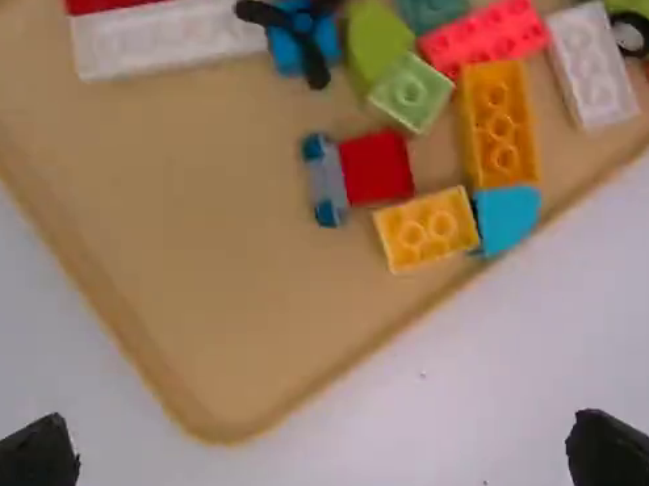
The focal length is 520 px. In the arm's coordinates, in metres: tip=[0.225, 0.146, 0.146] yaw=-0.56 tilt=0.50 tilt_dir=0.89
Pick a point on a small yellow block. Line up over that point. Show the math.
Small yellow block: pixel (425, 231)
Spot straight below the gripper: (301, 332)
Offset right in the picture ≈ 0.062 m
Offset up in the picture ≈ 0.053 m
Picture right, in the arm's axes = (cos(yaw), sin(yaw)) = (cos(-0.56), sin(-0.56)) = (0.847, -0.531)
Picture up, in the arm's axes = (-sin(yaw), cos(yaw)) = (0.531, 0.847)
Move = offset right * picture right + offset up * picture up = 0.062 * (0.847, -0.531) + 0.053 * (0.531, 0.847) = (0.081, 0.012) m
Goal = tip + move = (0.225, 0.146) + (0.081, 0.012) = (0.306, 0.158) m
Distance to move = sqrt(0.081^2 + 0.012^2) = 0.082 m
Lined up to begin with (within 0.02 m)? 0.082 >= 0.02, so no
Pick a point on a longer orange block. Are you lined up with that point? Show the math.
Longer orange block: pixel (498, 125)
Spot straight below the gripper: (301, 332)
Offset right in the picture ≈ 0.102 m
Offset up in the picture ≈ 0.109 m
Picture right, in the arm's axes = (cos(yaw), sin(yaw)) = (cos(-0.56), sin(-0.56)) = (0.847, -0.531)
Picture up, in the arm's axes = (-sin(yaw), cos(yaw)) = (0.531, 0.847)
Move = offset right * picture right + offset up * picture up = 0.102 * (0.847, -0.531) + 0.109 * (0.531, 0.847) = (0.144, 0.038) m
Goal = tip + move = (0.225, 0.146) + (0.144, 0.038) = (0.369, 0.184) m
Distance to move = sqrt(0.144^2 + 0.038^2) = 0.149 m
Lined up (within 0.02 m)? 0.149 >= 0.02, so no
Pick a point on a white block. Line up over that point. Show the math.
White block: pixel (593, 66)
Spot straight below the gripper: (301, 332)
Offset right in the picture ≈ 0.158 m
Offset up in the picture ≈ 0.144 m
Picture right, in the arm's axes = (cos(yaw), sin(yaw)) = (cos(-0.56), sin(-0.56)) = (0.847, -0.531)
Picture up, in the arm's axes = (-sin(yaw), cos(yaw)) = (0.531, 0.847)
Move = offset right * picture right + offset up * picture up = 0.158 * (0.847, -0.531) + 0.144 * (0.531, 0.847) = (0.210, 0.038) m
Goal = tip + move = (0.225, 0.146) + (0.210, 0.038) = (0.435, 0.184) m
Distance to move = sqrt(0.210^2 + 0.038^2) = 0.213 m
Lined up to begin with (within 0.02 m)? 0.213 >= 0.02, so no
